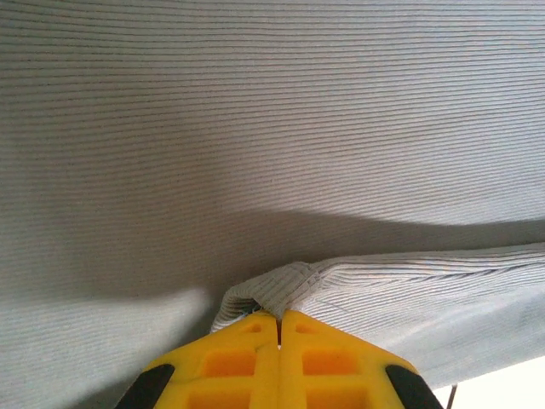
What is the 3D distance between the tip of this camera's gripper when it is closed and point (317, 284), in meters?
0.03

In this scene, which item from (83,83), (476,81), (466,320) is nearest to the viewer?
(83,83)

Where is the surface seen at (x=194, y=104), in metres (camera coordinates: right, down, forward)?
(-0.022, -0.030, 0.098)

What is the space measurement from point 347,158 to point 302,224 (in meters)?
0.03

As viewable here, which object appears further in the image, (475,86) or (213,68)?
(475,86)

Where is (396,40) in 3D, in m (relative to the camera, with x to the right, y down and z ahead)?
(0.041, -0.055, 0.110)

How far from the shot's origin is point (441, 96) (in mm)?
121

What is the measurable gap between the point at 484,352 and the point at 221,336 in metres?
0.15

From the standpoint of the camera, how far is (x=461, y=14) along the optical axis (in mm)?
113

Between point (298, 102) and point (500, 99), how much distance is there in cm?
8.2

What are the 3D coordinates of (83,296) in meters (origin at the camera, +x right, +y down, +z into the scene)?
(-0.059, 0.028, 0.105)

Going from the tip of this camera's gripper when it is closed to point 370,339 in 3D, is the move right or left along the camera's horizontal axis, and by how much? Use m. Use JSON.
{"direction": "right", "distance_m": 0.040}

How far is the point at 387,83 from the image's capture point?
11.4cm

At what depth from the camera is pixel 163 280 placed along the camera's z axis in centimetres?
11.1

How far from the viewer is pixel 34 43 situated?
0.08 m

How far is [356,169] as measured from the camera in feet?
0.39

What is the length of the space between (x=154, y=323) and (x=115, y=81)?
7.7 cm

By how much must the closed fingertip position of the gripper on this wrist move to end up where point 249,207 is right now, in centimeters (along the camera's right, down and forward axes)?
(-0.8, -3.4, 1.9)

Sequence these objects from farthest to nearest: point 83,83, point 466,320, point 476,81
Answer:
point 466,320 > point 476,81 > point 83,83

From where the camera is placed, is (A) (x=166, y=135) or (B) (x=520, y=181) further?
(B) (x=520, y=181)

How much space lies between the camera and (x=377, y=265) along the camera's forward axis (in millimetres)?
121

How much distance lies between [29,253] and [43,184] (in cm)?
2.1

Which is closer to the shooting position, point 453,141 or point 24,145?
point 24,145

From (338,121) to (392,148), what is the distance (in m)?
0.02

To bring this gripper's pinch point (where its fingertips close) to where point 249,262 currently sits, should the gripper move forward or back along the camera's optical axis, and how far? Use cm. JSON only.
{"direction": "forward", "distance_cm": 2.4}

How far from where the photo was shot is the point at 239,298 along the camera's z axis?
108 millimetres

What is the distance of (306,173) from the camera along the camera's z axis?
0.12 m
